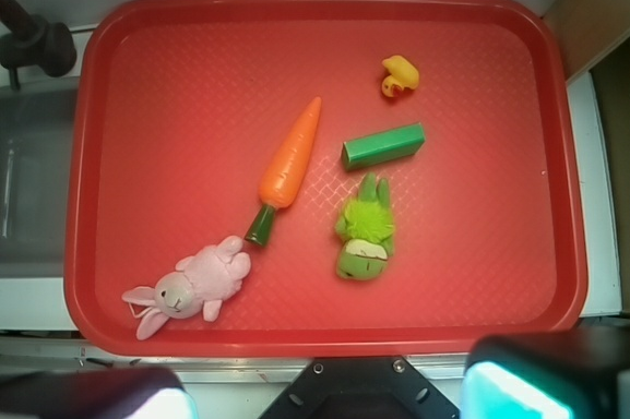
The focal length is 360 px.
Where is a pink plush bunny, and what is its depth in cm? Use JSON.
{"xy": [191, 289], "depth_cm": 26.7}
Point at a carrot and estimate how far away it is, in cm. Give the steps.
Position in the image: (292, 166)
Edges: (252, 241), (320, 104)
Apparent span = √((320 − 252)² + (241 − 104)²) = 153 px
Physical span ≈ 12.6 cm
Distance from the camera = focal length × physical span ÷ apparent span = 360 × 12.6 ÷ 153 = 29.6 cm
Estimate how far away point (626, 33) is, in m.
0.238
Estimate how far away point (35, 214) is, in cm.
30.9
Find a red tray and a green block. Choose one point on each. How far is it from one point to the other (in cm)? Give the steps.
Red tray: at (480, 294), depth ≈ 29.9 cm
Green block: at (382, 145), depth ≈ 28.5 cm
Difference across the image ≈ 14.7 cm
Depth difference = 29.9 − 28.5 = 1.4 cm
Straight-line distance = √(difference across the image² + depth difference²) = √(14.7² + 1.4²) = 14.8 cm
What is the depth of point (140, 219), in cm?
29.8
